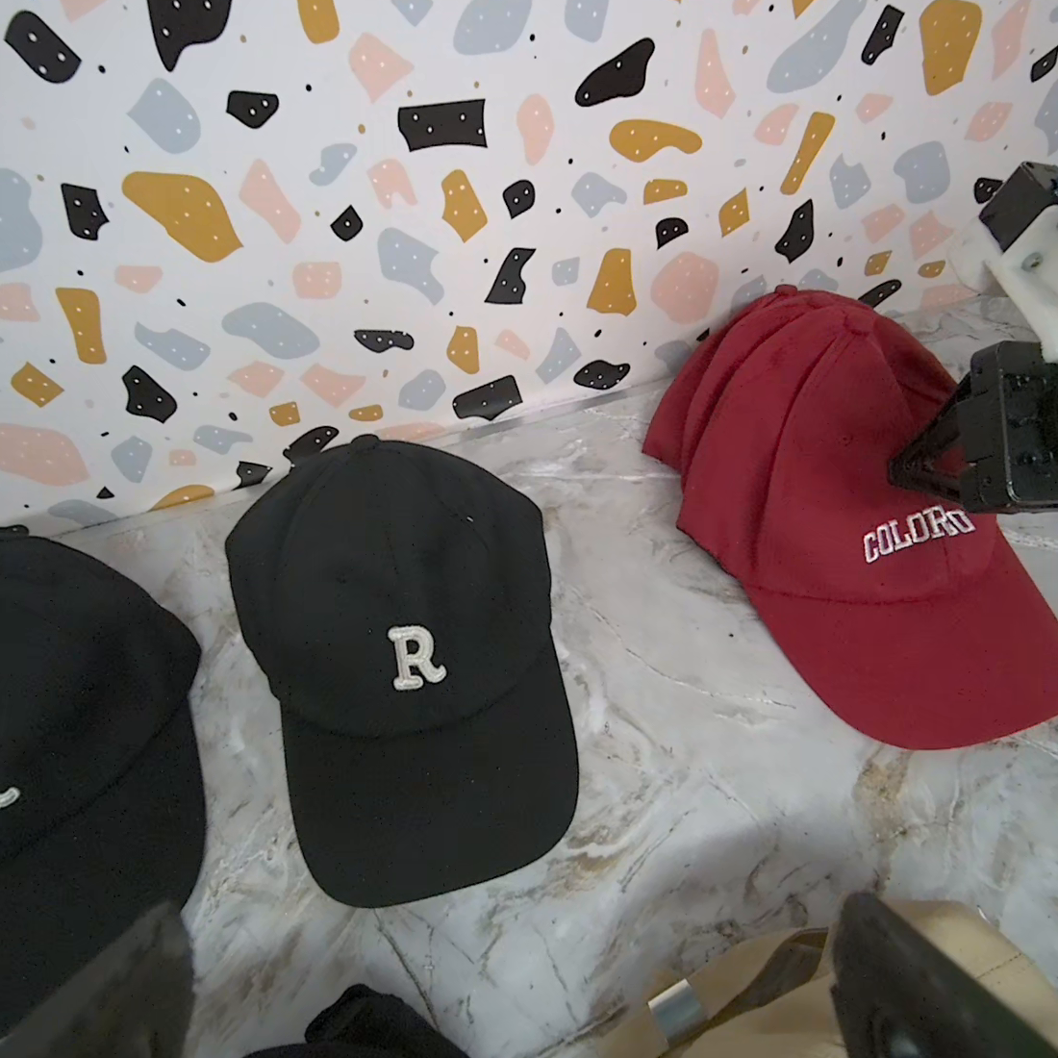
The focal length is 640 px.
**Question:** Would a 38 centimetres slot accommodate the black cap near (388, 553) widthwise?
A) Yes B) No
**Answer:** A

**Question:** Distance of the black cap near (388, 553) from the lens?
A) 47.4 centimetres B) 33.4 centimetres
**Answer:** B

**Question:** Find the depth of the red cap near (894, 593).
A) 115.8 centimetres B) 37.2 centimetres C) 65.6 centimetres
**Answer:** B

